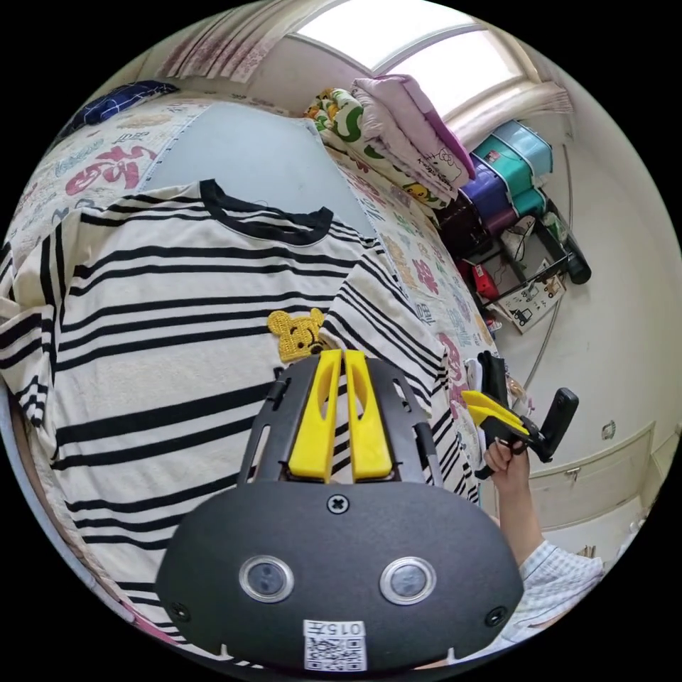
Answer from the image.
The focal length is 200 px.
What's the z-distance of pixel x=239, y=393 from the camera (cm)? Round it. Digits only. 16
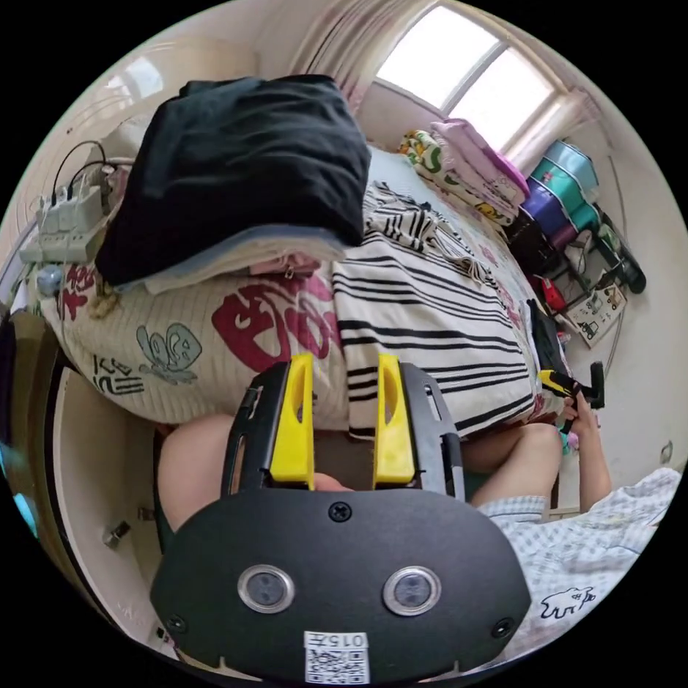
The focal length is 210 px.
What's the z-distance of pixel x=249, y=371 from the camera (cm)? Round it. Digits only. 22
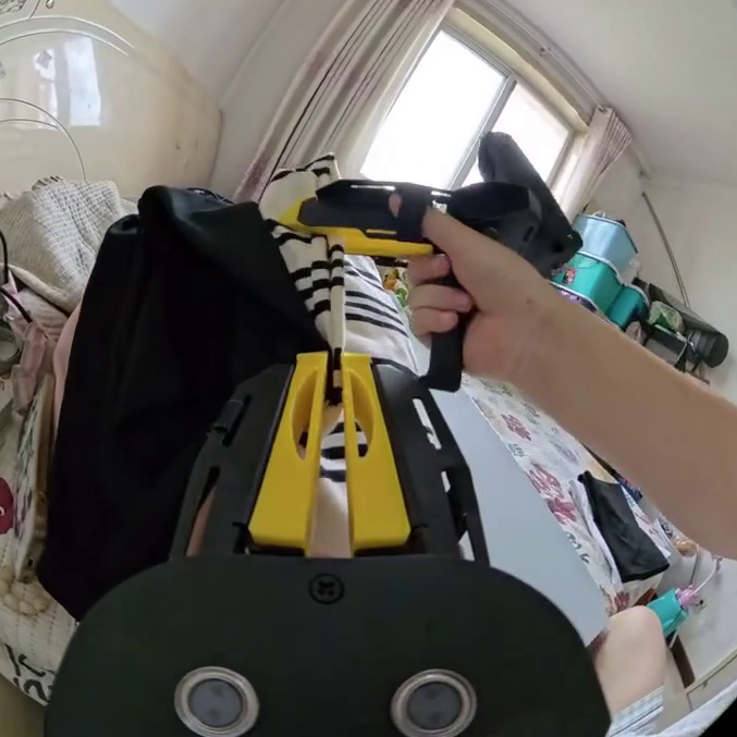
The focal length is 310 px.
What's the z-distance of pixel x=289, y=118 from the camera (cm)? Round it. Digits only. 141
